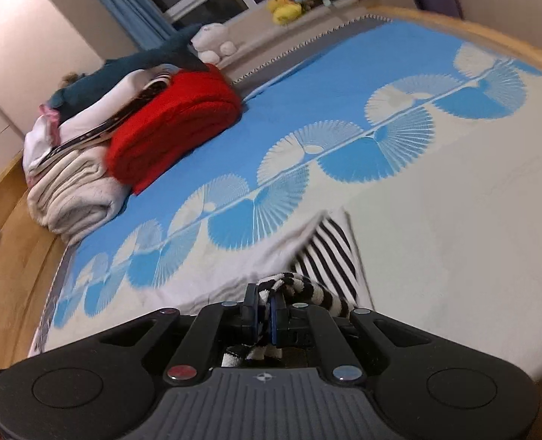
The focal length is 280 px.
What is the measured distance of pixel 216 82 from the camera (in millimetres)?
1027

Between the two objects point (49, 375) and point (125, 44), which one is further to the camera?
point (125, 44)

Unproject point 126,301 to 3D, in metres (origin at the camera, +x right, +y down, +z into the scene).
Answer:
(-0.396, 0.220, 0.672)

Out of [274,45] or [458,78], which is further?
[274,45]

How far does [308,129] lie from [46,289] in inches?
56.24

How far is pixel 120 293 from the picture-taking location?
0.711 m

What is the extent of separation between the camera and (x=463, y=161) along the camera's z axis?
395mm

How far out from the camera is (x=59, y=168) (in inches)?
40.08

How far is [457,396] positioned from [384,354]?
0.024 meters

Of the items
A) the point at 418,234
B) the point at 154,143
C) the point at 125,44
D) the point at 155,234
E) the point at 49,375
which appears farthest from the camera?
the point at 125,44

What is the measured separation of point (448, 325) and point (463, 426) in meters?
0.318

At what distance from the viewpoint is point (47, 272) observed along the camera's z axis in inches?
43.59

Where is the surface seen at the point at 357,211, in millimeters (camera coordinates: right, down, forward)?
(147, -14, 462)

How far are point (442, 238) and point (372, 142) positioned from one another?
0.272m

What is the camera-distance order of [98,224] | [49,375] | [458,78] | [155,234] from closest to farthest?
[49,375]
[458,78]
[155,234]
[98,224]

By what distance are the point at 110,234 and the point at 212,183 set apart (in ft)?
1.832

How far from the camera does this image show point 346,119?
2.117ft

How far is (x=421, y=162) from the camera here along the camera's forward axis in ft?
1.458

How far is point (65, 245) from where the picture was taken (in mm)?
1231

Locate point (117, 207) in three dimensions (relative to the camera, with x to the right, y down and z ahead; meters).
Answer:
(-0.667, -0.058, 1.092)

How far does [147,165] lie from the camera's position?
1.041 metres

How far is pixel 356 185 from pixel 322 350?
0.465m

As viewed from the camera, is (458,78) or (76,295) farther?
(76,295)
